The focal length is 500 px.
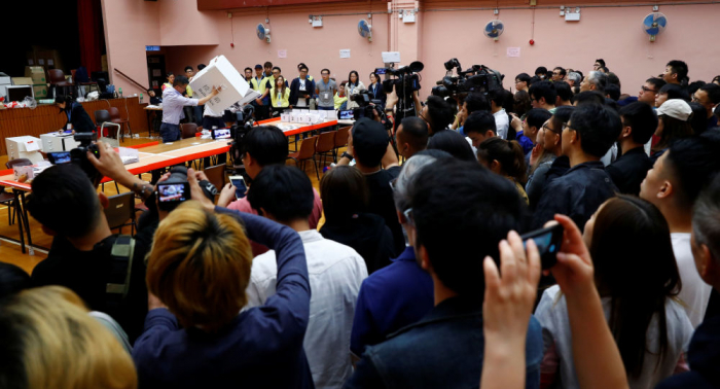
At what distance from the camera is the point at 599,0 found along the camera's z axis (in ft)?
31.7

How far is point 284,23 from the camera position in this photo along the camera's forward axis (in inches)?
500

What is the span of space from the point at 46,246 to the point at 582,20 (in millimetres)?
9774

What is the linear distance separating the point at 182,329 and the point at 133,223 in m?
4.06

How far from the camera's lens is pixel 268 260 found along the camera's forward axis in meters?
1.59

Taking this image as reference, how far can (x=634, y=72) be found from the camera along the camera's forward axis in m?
9.74

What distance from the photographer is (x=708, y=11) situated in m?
8.99

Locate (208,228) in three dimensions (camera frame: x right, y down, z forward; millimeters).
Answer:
(-343, 78, 1137)

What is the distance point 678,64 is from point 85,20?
13090mm

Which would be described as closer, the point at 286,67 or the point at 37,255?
the point at 37,255

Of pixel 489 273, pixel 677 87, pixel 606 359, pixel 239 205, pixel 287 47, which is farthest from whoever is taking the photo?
pixel 287 47

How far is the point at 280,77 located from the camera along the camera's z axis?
1067 cm

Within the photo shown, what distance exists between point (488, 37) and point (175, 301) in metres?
10.7

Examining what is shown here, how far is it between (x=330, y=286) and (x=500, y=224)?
85 centimetres

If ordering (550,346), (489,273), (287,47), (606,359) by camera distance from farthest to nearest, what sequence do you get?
(287,47) → (550,346) → (606,359) → (489,273)

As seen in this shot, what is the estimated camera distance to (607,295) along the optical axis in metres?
1.24

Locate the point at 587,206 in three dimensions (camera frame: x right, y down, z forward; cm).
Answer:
(104, 5, 230)

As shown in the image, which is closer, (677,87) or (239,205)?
(239,205)

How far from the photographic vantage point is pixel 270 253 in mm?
1638

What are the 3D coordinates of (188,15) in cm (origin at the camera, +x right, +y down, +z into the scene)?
(-451, -470, 1321)

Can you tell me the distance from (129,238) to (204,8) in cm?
1310

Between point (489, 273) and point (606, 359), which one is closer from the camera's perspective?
point (489, 273)

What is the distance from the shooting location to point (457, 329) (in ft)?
2.96
